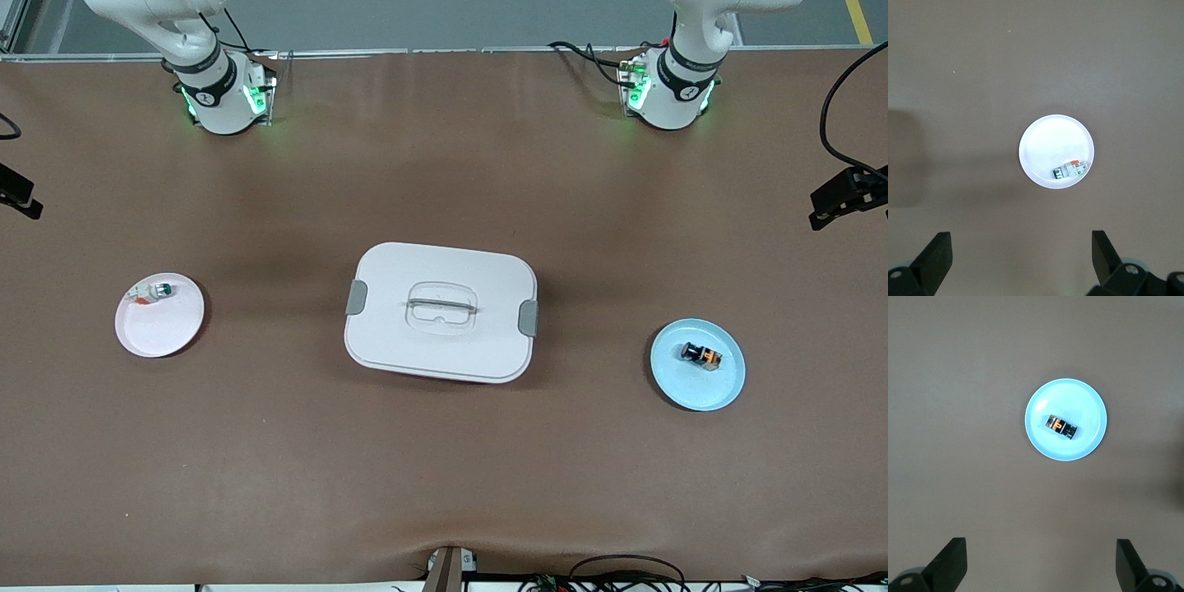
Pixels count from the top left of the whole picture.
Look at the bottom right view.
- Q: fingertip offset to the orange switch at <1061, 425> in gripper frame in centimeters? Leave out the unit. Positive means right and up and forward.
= 2.0, 9.6, 40.8
